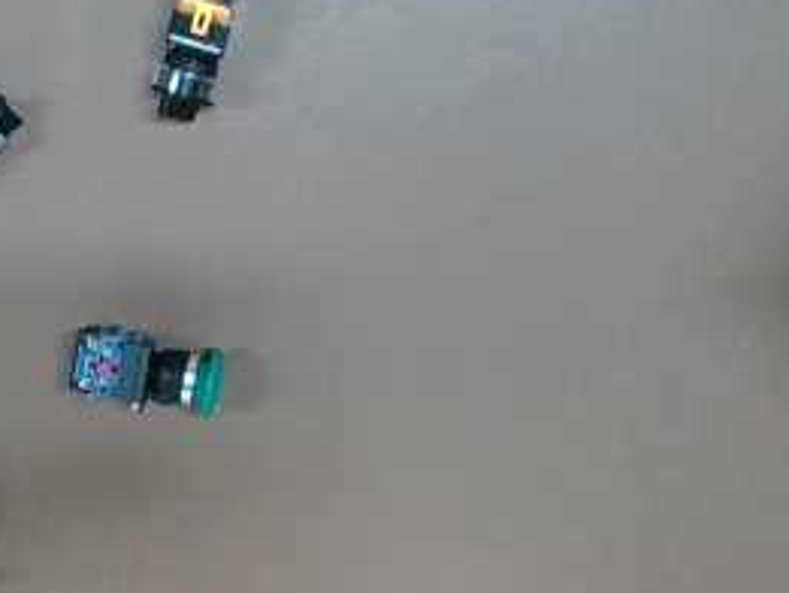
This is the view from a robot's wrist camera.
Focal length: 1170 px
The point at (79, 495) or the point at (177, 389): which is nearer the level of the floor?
point at (79, 495)

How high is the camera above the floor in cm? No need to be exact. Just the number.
63

